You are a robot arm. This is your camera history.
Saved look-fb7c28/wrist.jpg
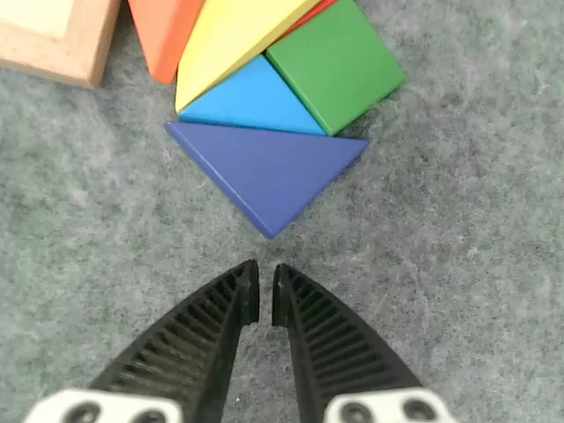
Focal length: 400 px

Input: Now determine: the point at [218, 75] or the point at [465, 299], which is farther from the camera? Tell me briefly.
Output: The point at [465, 299] is the farther one.
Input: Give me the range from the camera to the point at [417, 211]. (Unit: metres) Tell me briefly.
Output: 0.146 m or so.
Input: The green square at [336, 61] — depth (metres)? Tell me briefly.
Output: About 0.134 m from the camera.
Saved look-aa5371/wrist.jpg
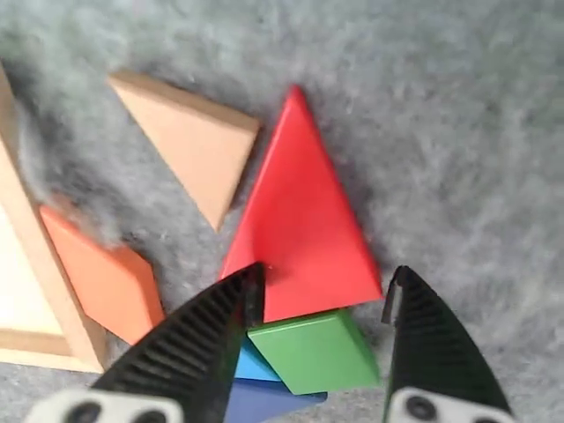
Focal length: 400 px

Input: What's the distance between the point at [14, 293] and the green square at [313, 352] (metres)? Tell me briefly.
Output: roughly 0.109 m
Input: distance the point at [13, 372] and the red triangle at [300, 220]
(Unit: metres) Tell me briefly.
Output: approx 0.168 m
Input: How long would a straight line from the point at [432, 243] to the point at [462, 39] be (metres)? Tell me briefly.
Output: It comes to 0.055 m.
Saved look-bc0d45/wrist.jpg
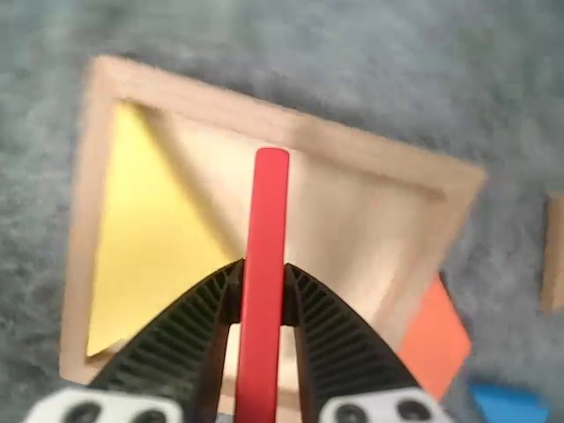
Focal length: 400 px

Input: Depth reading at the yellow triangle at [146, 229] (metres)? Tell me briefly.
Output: About 0.141 m.
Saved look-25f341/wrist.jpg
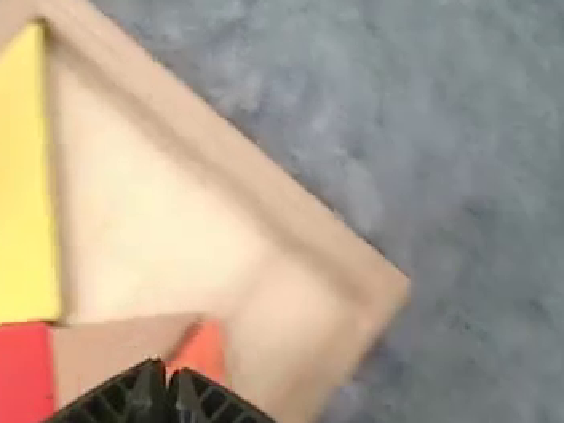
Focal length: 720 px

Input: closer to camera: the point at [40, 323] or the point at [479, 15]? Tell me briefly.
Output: That would be the point at [40, 323].
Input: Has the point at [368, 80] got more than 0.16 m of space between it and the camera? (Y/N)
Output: Y.
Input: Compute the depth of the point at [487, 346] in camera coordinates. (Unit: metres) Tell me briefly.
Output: 0.200 m, roughly.
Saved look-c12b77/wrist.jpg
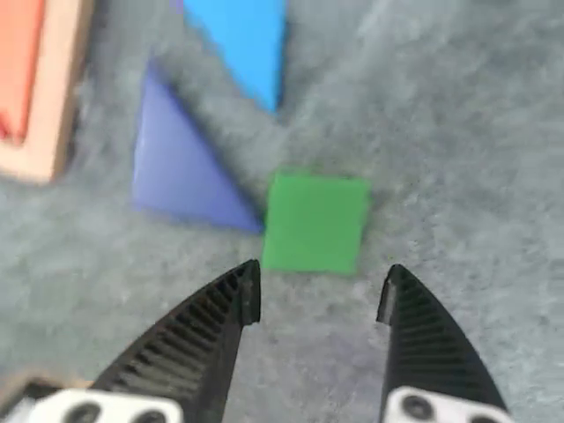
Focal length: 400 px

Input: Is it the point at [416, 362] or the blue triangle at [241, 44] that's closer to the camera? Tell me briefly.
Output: The point at [416, 362] sits closer.
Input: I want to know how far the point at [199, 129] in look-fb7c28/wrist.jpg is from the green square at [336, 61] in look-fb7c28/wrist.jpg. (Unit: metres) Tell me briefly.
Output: About 0.052 m apart.
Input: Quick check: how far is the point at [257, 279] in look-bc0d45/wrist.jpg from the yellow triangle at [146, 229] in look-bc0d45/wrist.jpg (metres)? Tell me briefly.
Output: Looks like 0.056 m.
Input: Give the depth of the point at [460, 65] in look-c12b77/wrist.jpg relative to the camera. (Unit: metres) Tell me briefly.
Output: That's 0.142 m.
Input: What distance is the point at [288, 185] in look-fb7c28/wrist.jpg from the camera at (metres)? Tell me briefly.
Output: 0.125 m from the camera.
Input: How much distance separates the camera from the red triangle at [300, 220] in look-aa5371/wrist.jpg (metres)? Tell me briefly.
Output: Its depth is about 0.107 m.
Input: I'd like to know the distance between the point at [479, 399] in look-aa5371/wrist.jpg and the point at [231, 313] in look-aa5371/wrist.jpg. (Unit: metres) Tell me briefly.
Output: It comes to 0.056 m.
